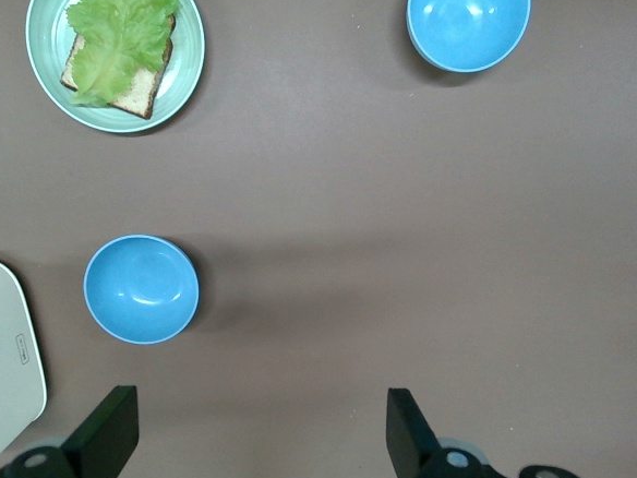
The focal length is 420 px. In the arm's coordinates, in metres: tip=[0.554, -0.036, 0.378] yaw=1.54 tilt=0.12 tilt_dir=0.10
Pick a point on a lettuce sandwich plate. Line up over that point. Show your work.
Lettuce sandwich plate: pixel (113, 49)
Going straight down, the gripper lands at: (278, 224)
Error right in the picture: about -0.177 m
Error up in the picture: about 0.208 m
Picture right, in the arm's axes = (cos(yaw), sin(yaw)) = (cos(1.54), sin(1.54)) = (0.031, 1.000)
Picture up, in the arm's axes = (-sin(yaw), cos(yaw)) = (-1.000, 0.031)
Move = error right * picture right + error up * picture up = -0.177 * (0.031, 1.000) + 0.208 * (-1.000, 0.031) = (-0.213, -0.171) m
Goal = tip + move = (0.554, -0.036) + (-0.213, -0.171) = (0.341, -0.207) m
Length of the move = sqrt((-0.213)^2 + (-0.171)^2) = 0.273 m
Lined up to begin with (within 0.02 m)? 0.273 >= 0.02, so no
